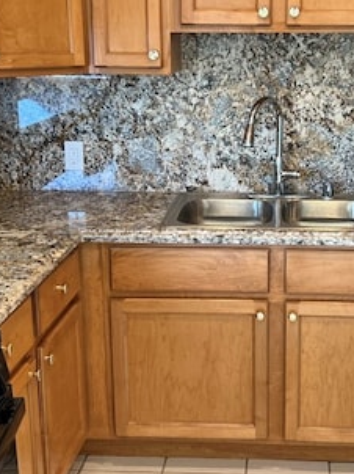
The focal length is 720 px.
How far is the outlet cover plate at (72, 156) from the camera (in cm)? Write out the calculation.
Endpoints: (73, 140), (73, 172)
True size ≈ 13.0 cm
Size in the image = 172 - 140 = 32 px
Depth = focal length · true size / size in the image = 720 · 13.0 / 32 = 292.5 cm
